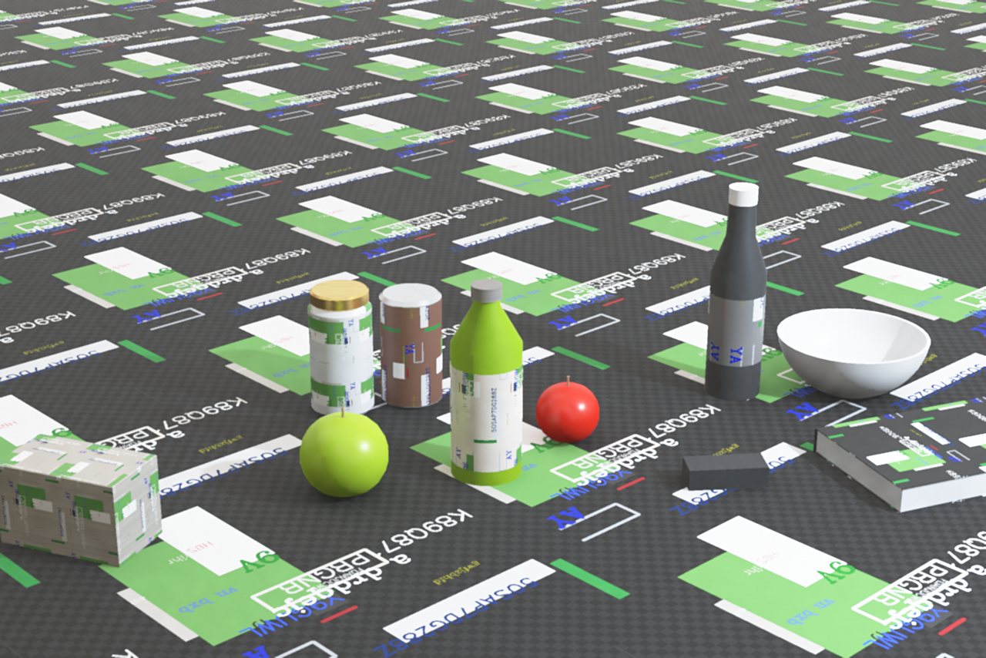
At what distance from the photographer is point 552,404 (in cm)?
169.0

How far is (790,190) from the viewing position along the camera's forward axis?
256.2 centimetres

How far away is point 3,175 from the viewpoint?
8.622 feet

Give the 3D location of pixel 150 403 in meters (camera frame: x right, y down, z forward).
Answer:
(-0.367, 0.080, 1.808)

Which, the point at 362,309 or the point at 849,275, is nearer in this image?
the point at 362,309

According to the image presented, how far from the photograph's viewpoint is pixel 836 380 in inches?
70.18

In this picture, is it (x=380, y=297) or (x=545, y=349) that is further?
(x=545, y=349)

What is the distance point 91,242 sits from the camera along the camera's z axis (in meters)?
2.32

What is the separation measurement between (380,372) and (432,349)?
133 mm

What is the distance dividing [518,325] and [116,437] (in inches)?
20.72

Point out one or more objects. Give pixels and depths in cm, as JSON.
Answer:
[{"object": "bottle", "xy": [486, 392], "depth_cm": 159.0}, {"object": "box", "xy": [79, 499], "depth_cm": 146.5}]

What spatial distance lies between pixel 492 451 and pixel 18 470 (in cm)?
43.7

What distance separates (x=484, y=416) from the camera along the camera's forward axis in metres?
1.60

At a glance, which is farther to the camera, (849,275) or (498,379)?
(849,275)

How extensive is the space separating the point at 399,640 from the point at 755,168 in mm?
1491

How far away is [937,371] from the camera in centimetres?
189.7

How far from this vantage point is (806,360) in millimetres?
1791

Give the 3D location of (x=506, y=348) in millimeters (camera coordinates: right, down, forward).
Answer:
(13, 18, 1583)
